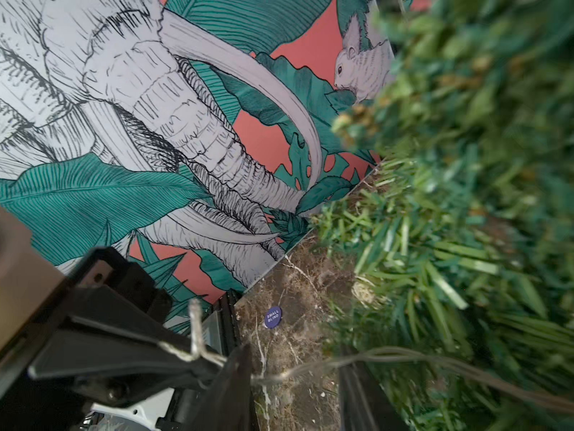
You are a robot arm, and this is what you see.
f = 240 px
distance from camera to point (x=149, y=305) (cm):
18.2
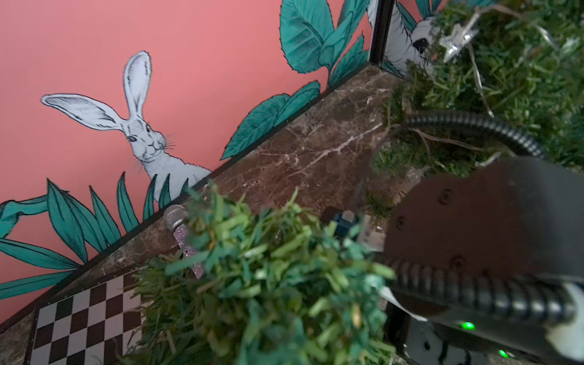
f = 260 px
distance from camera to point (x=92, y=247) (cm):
51.6
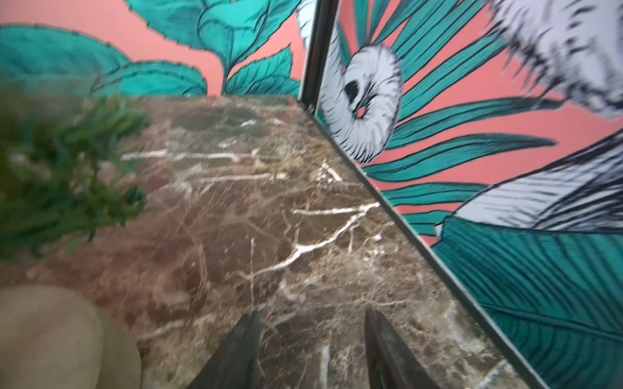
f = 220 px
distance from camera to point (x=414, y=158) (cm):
30.8
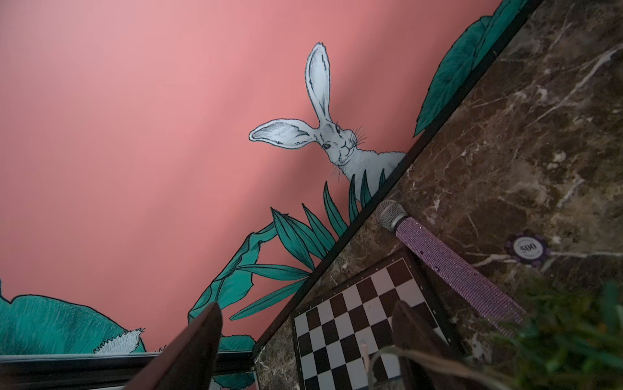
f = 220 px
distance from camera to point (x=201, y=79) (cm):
27.4
